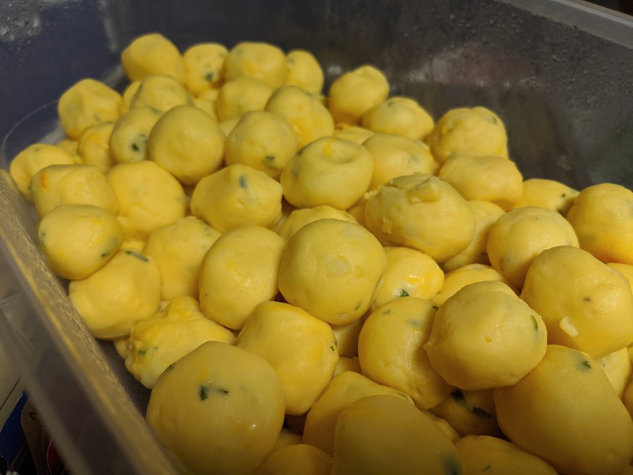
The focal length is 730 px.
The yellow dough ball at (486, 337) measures 3.9 centimetres across.
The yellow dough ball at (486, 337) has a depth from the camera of 23.2 centimetres.
